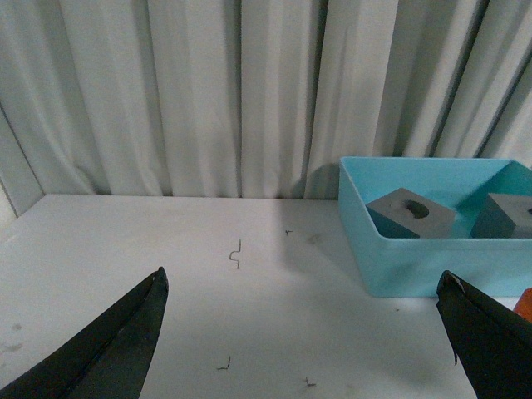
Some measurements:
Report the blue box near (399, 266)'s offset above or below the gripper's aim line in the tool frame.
19.4 cm down.
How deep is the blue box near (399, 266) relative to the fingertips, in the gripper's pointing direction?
22.9 cm.
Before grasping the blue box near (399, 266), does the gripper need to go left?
No.
